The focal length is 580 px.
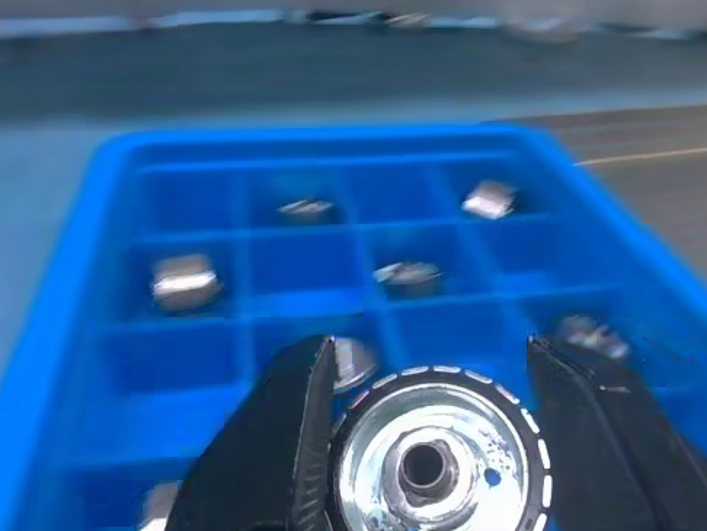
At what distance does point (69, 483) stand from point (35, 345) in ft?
0.14

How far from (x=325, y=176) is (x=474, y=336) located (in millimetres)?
122

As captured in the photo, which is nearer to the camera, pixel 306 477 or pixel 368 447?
pixel 306 477

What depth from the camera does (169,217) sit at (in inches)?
11.38

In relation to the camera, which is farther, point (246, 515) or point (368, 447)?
point (368, 447)

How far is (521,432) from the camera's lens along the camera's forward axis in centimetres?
9.3

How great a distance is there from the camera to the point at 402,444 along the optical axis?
0.10 m

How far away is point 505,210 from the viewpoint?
0.30 meters

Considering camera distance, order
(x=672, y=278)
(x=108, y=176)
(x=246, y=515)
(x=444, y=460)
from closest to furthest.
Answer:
(x=246, y=515) < (x=444, y=460) < (x=672, y=278) < (x=108, y=176)

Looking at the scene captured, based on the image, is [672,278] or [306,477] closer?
[306,477]

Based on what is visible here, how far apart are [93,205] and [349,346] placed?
0.12 metres

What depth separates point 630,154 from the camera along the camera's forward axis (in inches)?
16.90

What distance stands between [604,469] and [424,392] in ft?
0.12

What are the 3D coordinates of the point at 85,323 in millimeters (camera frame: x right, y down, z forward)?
(-89, 19, 188)

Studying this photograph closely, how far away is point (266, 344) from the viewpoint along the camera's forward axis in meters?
0.21

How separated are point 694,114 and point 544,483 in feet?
1.43

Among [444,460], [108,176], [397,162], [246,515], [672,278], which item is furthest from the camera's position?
[397,162]

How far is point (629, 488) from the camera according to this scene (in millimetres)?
64

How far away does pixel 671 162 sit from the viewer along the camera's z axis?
43.1cm

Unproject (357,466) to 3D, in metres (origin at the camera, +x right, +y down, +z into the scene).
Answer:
(0.001, 0.035, 0.096)

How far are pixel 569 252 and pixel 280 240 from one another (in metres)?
0.14

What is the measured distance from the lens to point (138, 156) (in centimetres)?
28.1

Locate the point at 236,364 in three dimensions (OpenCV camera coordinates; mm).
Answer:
(-45, 38, 218)
